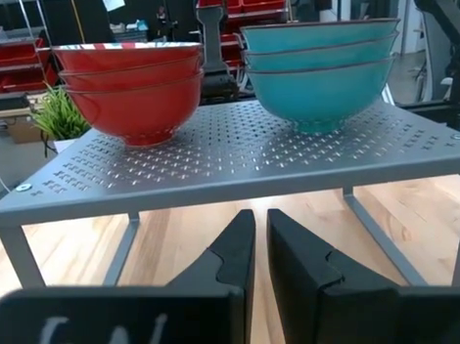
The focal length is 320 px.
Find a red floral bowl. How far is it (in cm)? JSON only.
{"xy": [145, 75], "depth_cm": 22.2}
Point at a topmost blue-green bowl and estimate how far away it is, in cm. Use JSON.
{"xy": [277, 37], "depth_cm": 21.1}
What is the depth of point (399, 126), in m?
0.25
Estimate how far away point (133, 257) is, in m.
0.38
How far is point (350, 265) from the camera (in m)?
0.07
